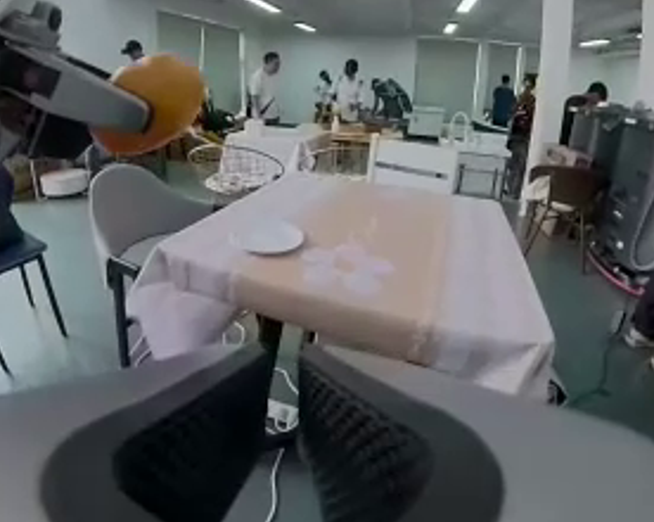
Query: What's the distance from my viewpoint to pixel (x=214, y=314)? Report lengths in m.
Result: 0.901 metres
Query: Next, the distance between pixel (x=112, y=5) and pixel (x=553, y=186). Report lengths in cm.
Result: 562.4 centimetres
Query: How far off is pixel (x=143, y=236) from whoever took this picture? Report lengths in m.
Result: 1.153 metres
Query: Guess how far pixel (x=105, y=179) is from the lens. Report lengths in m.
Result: 1.001 metres
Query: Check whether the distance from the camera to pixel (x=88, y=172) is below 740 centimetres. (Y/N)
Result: Y
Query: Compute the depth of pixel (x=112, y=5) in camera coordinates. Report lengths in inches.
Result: 142.8 inches
